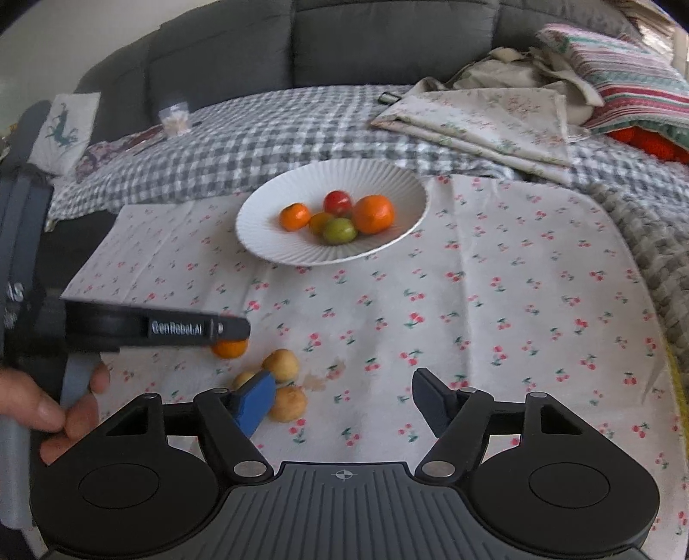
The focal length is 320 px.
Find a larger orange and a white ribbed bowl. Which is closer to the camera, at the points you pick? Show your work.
Larger orange: at (374, 213), depth ≈ 29.7 cm
White ribbed bowl: at (360, 178), depth ≈ 39.5 cm
Comparison: 29.7 < 39.5
Closer: larger orange
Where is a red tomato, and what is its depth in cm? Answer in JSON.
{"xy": [338, 203], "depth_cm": 34.8}
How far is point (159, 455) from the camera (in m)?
0.055
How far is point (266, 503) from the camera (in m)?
0.047
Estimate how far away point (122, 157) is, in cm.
66.5
